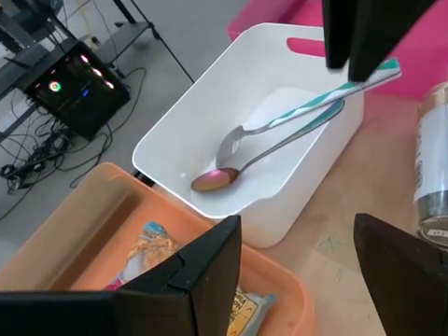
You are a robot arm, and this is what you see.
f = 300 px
(1) Distance from the end of the fingers to the spoon at (x=220, y=177), please.
A: 0.036 m
B: 0.063 m
C: 0.111 m
D: 0.196 m
Solution: D
